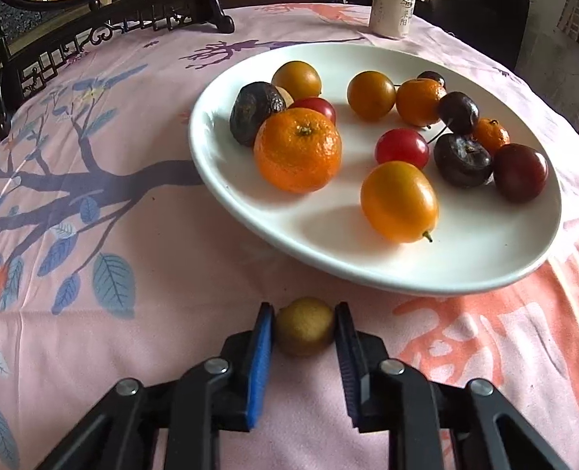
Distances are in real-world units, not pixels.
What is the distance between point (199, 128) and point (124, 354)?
0.124 m

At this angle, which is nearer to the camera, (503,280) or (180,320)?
(503,280)

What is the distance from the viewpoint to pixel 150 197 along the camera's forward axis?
0.549 feet

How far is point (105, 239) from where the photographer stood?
15.1cm

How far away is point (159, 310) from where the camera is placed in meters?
0.129

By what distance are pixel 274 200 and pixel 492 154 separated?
0.154 meters

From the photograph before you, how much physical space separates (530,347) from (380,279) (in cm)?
10.9

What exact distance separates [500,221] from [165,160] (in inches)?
8.73

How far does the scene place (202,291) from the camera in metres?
0.135

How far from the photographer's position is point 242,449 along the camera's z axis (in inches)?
3.75

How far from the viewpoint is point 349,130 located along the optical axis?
198 mm

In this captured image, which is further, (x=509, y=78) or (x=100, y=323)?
(x=509, y=78)

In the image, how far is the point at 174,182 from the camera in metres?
0.173

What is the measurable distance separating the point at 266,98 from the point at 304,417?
0.163 meters

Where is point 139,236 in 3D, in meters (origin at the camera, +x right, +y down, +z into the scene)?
(-0.084, 0.001, 0.152)

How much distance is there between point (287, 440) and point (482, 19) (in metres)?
1.795

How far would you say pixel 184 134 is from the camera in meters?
0.199

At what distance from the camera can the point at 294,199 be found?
0.158 meters

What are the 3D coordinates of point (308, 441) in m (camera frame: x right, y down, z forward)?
(0.006, 0.082, 0.098)

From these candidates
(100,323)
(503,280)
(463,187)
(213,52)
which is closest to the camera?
(503,280)

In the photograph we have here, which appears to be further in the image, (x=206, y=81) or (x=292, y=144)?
(x=206, y=81)

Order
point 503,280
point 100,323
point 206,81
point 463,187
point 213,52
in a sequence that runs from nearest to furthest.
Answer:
point 503,280
point 100,323
point 463,187
point 206,81
point 213,52

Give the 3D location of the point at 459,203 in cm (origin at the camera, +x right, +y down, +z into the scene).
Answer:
(10.4, -2.0, 16.1)
